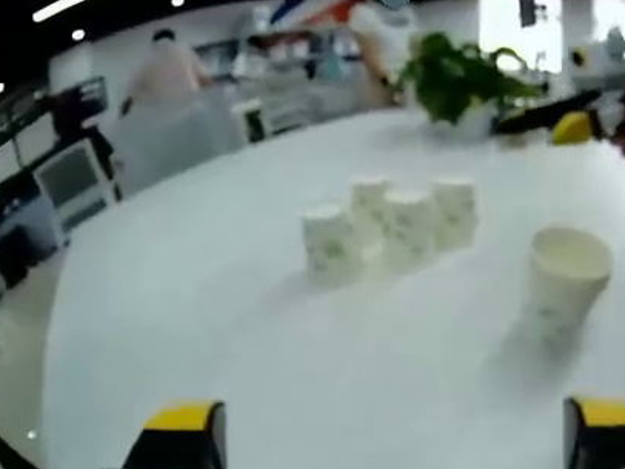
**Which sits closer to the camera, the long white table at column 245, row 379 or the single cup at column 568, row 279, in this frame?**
single cup

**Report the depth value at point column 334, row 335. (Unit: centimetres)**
30.2

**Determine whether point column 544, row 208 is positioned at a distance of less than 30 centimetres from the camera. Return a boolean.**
False

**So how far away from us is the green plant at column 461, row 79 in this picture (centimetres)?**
67.1

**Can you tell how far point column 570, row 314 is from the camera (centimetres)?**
18.1

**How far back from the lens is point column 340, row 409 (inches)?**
9.1

